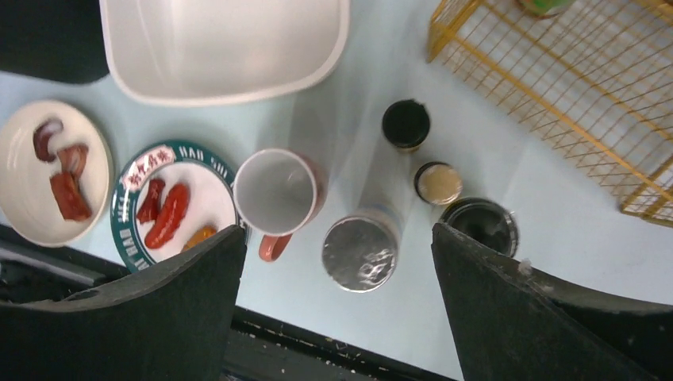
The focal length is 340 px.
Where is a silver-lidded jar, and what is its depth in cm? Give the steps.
Pixel: (360, 245)
Edges: (324, 244), (398, 251)
Span in pixels = sqrt((398 - 324)**2 + (251 - 244)**2) = 74 px
Actual span ~ 5.6 cm
Distance = focal length * actual span / span in pixels = 340 * 5.6 / 74 = 25.7 cm
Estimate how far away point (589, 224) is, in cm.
35.4
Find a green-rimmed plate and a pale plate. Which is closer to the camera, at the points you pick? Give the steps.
Green-rimmed plate: at (178, 162), depth ~ 44.1 cm
Pale plate: at (28, 205), depth ~ 50.1 cm
Compare the depths: 44.1 < 50.1
Answer: green-rimmed plate
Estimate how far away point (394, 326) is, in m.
0.403
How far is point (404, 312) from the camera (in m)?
0.400
